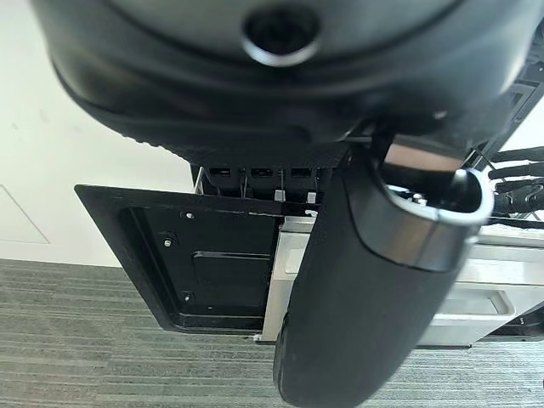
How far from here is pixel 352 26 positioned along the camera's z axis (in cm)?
4.1

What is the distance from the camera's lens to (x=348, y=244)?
0.211 feet

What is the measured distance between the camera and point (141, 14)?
1.59 inches

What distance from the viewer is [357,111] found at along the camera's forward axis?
53 mm

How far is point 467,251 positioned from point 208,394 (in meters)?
0.897

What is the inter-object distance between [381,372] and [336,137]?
0.247ft

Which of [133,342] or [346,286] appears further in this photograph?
[133,342]

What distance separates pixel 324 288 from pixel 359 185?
31mm

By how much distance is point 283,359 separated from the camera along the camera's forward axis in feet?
0.328

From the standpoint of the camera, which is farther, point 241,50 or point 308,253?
point 308,253

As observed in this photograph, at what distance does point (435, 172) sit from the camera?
6.0 centimetres

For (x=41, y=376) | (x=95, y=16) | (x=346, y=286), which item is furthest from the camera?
(x=41, y=376)

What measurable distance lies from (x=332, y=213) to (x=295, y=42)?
40 millimetres

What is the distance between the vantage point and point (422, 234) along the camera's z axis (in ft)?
0.182

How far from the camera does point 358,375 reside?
8.3 cm

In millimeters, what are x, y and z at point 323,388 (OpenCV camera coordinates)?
(14, 61, 90)

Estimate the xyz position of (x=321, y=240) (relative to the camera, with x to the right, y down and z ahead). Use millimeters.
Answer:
(11, 8, 73)

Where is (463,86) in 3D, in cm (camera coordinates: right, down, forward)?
(3.4, -2.4, 5.0)

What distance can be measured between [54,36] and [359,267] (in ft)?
0.247

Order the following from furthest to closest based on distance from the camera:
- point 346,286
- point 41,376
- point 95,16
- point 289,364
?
1. point 41,376
2. point 289,364
3. point 346,286
4. point 95,16

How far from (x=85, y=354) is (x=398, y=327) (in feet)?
3.309

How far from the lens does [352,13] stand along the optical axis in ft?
0.131

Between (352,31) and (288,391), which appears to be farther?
(288,391)
